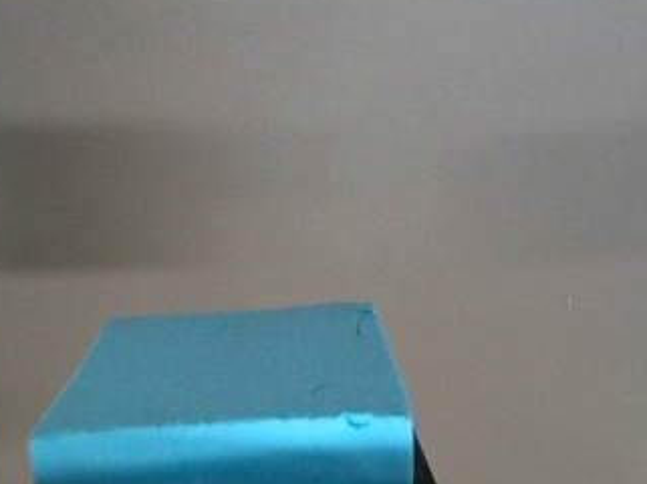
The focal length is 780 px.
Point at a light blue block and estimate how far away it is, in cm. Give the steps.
Location: (222, 456)
Opposite edges: (35, 476), (412, 476)
Size in pixels = 412 - 35 = 377 px
Actual size ≈ 5.7 cm
Depth = focal length * actual size / size in pixels = 780 * 5.7 / 377 = 11.8 cm
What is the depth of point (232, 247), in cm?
37.0
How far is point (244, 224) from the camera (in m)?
0.366
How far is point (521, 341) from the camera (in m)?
0.407
